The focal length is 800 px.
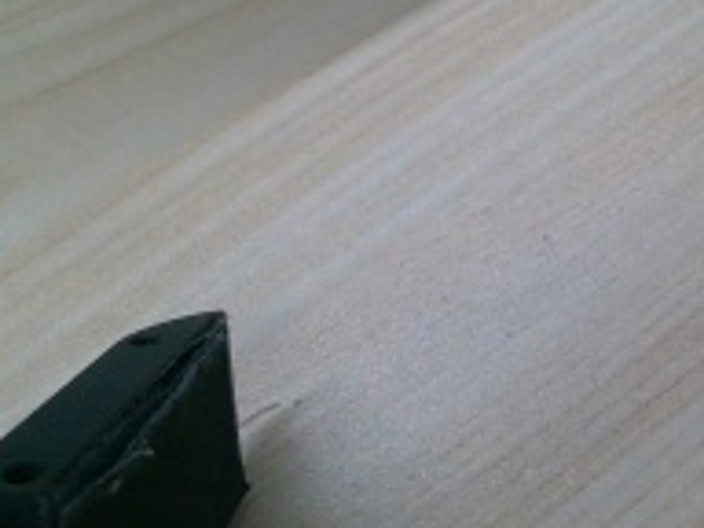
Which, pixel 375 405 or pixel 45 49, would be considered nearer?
pixel 375 405

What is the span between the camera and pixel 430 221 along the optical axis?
121mm

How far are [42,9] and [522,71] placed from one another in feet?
0.288

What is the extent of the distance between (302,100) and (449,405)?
0.196 ft

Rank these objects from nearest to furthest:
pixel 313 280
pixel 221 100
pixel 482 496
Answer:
pixel 482 496 → pixel 313 280 → pixel 221 100

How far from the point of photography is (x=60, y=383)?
117 mm

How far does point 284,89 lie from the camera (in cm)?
13.9

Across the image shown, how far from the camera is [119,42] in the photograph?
0.151m

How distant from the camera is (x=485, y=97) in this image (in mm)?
132

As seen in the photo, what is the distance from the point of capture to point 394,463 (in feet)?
0.336

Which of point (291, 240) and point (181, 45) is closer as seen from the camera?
point (291, 240)

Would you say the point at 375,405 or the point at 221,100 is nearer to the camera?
the point at 375,405

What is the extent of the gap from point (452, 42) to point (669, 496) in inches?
3.34

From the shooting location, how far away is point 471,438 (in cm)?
10.2

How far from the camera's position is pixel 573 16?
0.139 meters

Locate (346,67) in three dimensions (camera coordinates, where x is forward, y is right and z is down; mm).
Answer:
(140, 0, -33)

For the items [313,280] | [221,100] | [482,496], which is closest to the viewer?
[482,496]

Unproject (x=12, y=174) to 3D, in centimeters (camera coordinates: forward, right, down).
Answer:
(13.8, -5.2, -1.4)

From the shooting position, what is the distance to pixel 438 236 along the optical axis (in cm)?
11.9

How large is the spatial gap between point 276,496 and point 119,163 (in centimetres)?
6.2

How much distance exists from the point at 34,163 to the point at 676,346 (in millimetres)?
104

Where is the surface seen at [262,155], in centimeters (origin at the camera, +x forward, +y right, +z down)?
(13.2, -1.4, -1.7)
